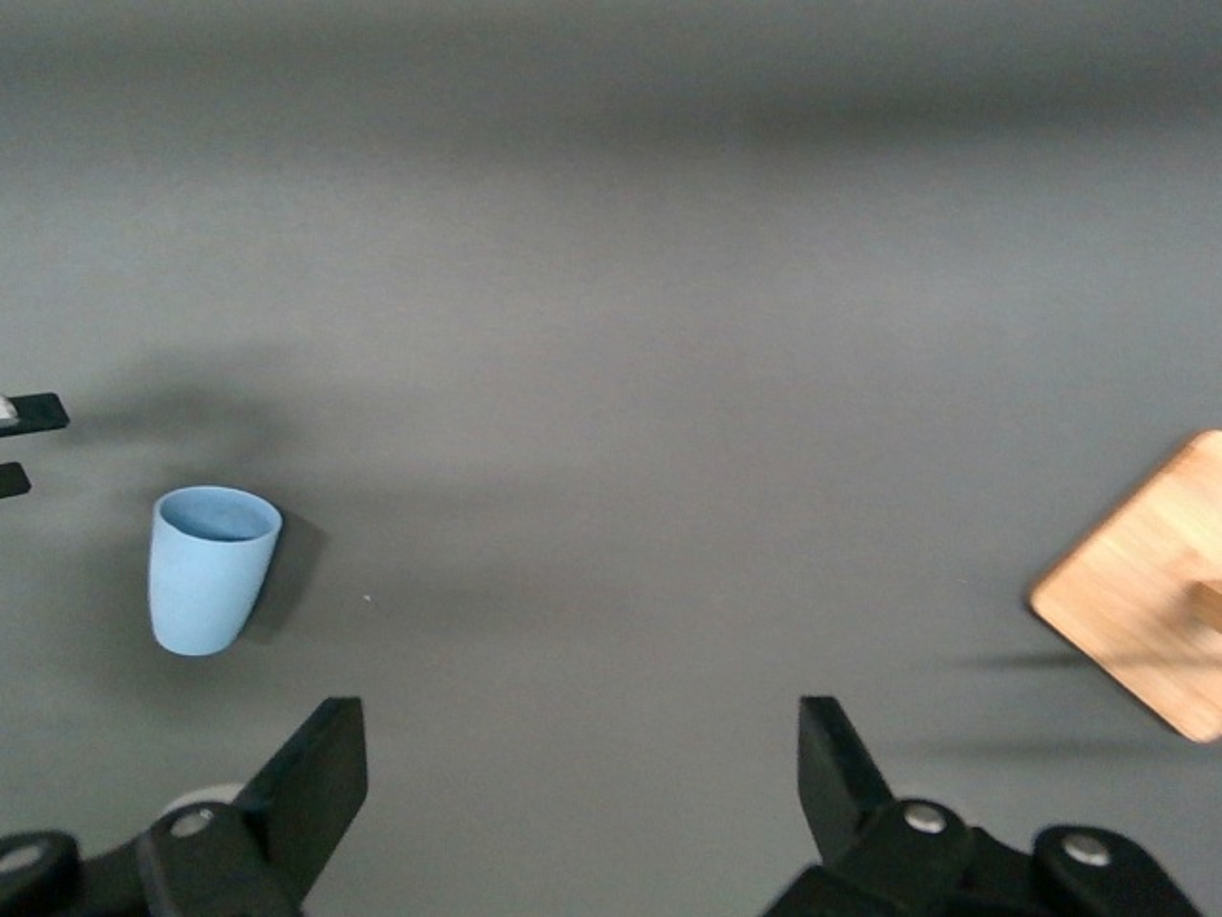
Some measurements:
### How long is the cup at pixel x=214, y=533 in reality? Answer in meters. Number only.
0.123

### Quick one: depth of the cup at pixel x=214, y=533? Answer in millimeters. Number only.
540

